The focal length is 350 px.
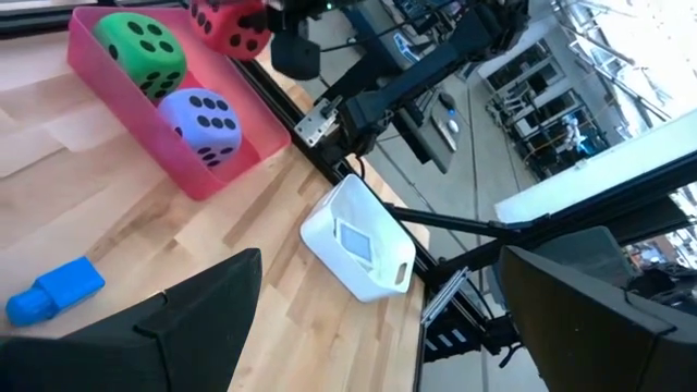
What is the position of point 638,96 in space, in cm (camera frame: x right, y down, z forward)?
(356.2, -127.8, 432.3)

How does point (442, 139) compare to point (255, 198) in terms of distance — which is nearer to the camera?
point (255, 198)

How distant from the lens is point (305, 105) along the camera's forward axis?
0.766 metres

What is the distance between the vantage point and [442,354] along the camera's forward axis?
2.908 feet

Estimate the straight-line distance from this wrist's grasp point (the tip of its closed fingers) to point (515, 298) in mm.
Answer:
38

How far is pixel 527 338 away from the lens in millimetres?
93

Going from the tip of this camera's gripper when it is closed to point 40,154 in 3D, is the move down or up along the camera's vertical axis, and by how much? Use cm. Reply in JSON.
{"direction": "up", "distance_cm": 6.5}

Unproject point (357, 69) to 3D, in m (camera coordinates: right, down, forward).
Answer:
(0.019, -0.387, 1.046)

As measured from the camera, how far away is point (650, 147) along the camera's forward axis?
3.377 metres

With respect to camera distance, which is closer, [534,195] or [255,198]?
[255,198]

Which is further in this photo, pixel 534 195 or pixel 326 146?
pixel 534 195

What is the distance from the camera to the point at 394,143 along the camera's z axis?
317.9cm

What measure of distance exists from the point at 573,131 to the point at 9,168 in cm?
557.6

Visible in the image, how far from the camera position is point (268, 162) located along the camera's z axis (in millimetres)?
600

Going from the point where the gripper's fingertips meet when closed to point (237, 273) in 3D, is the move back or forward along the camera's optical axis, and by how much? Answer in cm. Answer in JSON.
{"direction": "back", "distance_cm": 2.1}

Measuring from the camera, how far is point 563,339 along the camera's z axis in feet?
0.260

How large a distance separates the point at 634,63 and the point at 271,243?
214.85 inches

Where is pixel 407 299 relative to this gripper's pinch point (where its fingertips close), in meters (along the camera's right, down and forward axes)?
(0.104, 0.184, 0.603)

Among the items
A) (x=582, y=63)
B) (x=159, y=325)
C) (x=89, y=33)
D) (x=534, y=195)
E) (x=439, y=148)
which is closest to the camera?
(x=159, y=325)

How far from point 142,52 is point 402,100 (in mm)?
396

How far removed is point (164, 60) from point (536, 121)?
17.703 feet

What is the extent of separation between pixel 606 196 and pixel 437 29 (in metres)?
0.831

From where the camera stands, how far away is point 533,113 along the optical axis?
492.2 cm

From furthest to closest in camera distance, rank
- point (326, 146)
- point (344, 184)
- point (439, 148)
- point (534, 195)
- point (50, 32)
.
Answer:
point (534, 195), point (439, 148), point (326, 146), point (344, 184), point (50, 32)

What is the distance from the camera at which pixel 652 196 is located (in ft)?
1.831

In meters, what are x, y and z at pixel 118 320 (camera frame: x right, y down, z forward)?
(-0.042, 0.022, 0.063)

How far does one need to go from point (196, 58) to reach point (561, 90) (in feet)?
17.398
